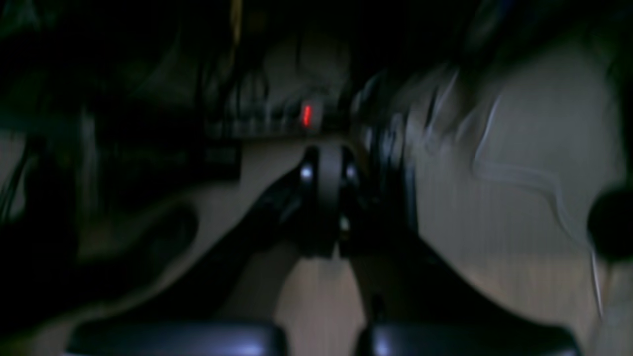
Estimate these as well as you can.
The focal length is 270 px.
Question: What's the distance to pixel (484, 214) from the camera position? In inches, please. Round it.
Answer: 7 in

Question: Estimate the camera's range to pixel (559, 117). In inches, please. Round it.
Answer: 7 in

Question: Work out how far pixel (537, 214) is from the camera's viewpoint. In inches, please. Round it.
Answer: 7 in

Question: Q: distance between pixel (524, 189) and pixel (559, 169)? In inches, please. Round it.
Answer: 1 in

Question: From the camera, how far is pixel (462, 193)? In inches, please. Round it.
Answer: 7 in

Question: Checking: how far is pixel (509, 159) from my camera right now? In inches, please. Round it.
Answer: 7 in

